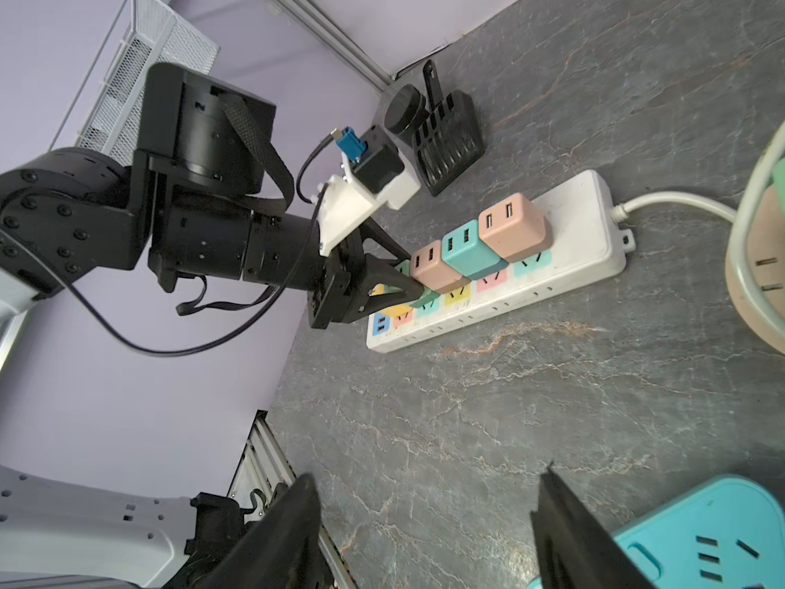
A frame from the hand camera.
Where is the white power strip relative to the teal socket block at column 468, row 255 in the image, left or right?
Right
If we drive the gripper forward 20in, do the fingertips stop short of the point where they'd be even with the white power strip? Answer yes or no.
No
